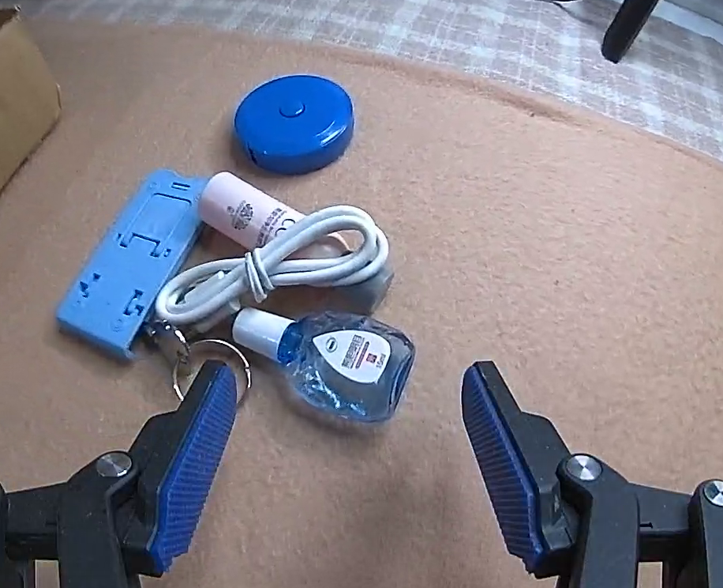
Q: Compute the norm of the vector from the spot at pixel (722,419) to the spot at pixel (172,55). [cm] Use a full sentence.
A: The spot at pixel (172,55) lies at a distance from the spot at pixel (722,419) of about 30.8 centimeters.
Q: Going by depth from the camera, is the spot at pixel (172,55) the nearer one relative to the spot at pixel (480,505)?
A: Nope
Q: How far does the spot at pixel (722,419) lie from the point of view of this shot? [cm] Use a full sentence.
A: The camera is separated from the spot at pixel (722,419) by 13.9 centimeters.
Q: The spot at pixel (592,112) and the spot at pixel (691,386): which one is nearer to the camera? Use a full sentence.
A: Of the spot at pixel (592,112) and the spot at pixel (691,386), the shallower in depth is the spot at pixel (691,386).
